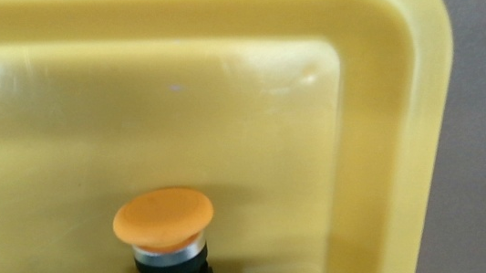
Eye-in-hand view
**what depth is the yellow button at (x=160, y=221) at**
13.4 centimetres.

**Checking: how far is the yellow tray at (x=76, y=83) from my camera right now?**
14.0 centimetres.

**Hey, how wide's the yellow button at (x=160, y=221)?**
3.7 centimetres.

